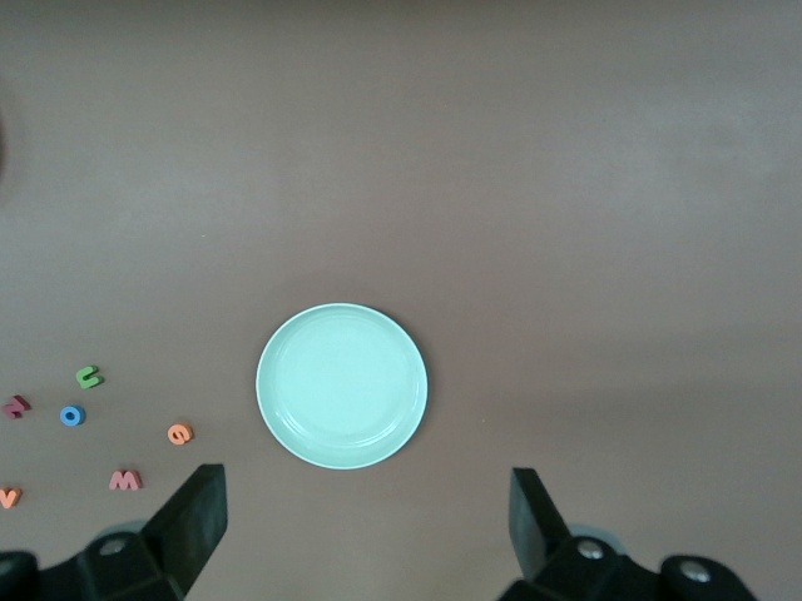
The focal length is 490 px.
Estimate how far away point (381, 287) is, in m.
0.568
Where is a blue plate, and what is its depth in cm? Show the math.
Location: (341, 372)
Opposite edges: (282, 326), (401, 446)
Span in the image = sqrt((401 - 282)^2 + (446 - 326)^2) = 169 px
Actual span ≈ 19.7 cm
Distance from the camera = focal length * actual span / span in the image = 490 * 19.7 / 169 = 57.1 cm
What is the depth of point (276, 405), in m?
0.576
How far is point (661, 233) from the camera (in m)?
0.554
